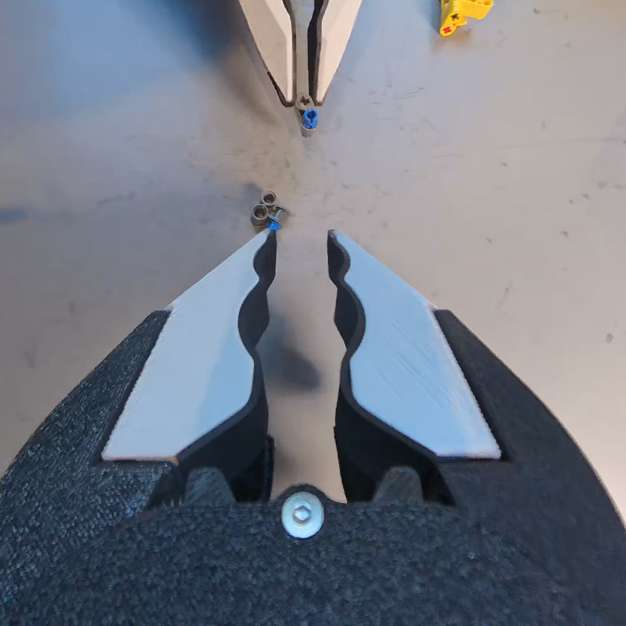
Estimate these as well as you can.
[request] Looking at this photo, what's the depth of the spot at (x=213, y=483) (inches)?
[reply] 2.4
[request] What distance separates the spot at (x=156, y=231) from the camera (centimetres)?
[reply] 16.0
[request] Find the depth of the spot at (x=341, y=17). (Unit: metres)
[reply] 0.129
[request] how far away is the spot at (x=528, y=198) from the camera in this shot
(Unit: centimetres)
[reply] 19.1
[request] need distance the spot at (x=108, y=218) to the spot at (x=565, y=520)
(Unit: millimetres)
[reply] 175
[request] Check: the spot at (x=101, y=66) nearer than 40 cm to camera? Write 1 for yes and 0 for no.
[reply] 1
